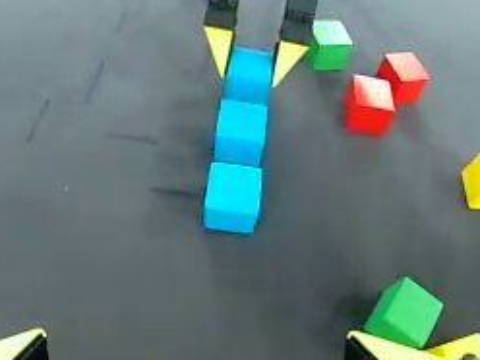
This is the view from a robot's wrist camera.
Suppose the blue cube at (x=235, y=188) got nudged directly toward the green cube at (x=333, y=43). Would it move to the right or left in the image? Answer in JSON.
=> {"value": "right"}
If the green cube at (x=333, y=43) were slid sideways to the nearer side edge of the photo, which edge would it reach, left or right? Answer in JSON.
=> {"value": "right"}
Printing this photo line by line beginning at the top, would the blue cube at (x=235, y=188) start printing later than the green cube at (x=333, y=43)? Answer in JSON.
=> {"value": "yes"}
To decrease the gap between the blue cube at (x=235, y=188) and the red cube at (x=372, y=111) by moving only the blue cube at (x=235, y=188), do I sweep it right or left in the image? Answer in JSON.
=> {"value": "right"}
To hold on to the red cube at (x=372, y=111) for as long as possible while panning, which way should the camera go, left or right? Answer in JSON.
=> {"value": "right"}
